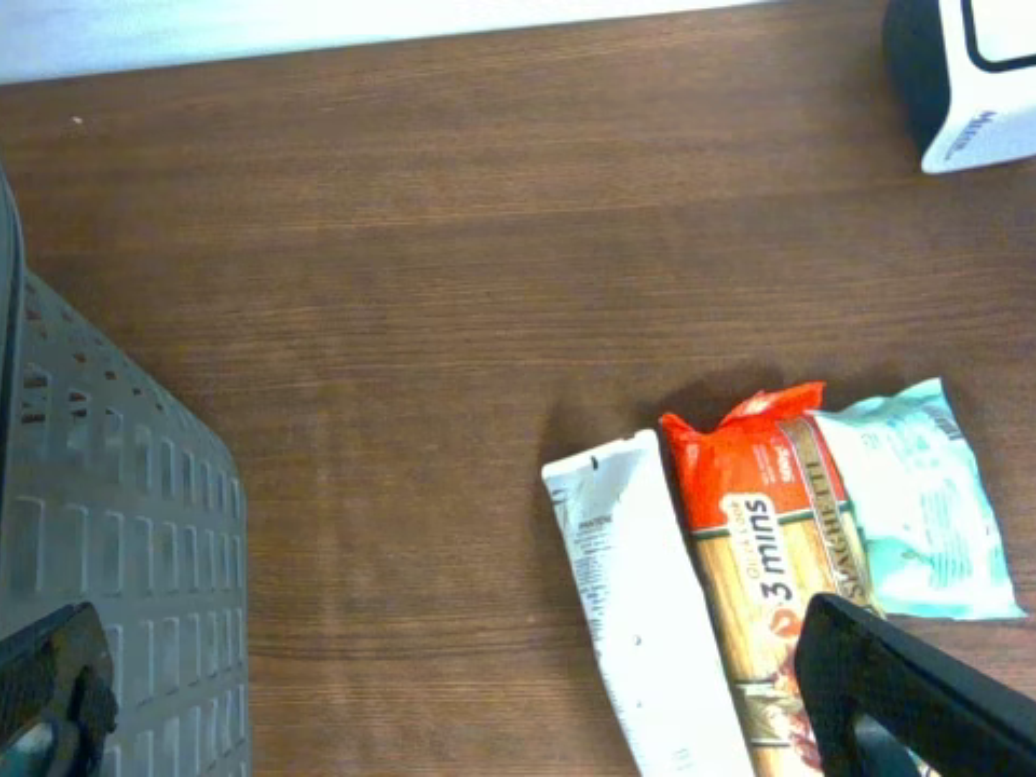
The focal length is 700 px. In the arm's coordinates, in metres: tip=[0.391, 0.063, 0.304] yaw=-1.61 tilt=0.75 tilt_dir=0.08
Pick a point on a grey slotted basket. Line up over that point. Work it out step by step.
Grey slotted basket: at (3, 484)
Where the gripper would land: (514, 607)
Offset right in the picture ≈ -0.100 m
Offset up in the picture ≈ 0.027 m
Picture right, in the arm's axes = (cos(yaw), sin(yaw)) = (cos(-1.61), sin(-1.61)) = (-0.039, -0.999)
Picture up, in the arm's axes = (-sin(yaw), cos(yaw)) = (0.999, -0.039)
Move = offset right · picture right + offset up · picture up = -0.100 · (-0.039, -0.999) + 0.027 · (0.999, -0.039) = (0.031, 0.099) m
New position = tip + move = (0.391, 0.063) + (0.031, 0.099) = (0.422, 0.162) m
Length of the move = √(0.031² + 0.099²) = 0.104 m
Lined up before moving (within 0.02 m)? 0.104 ≥ 0.02, so no
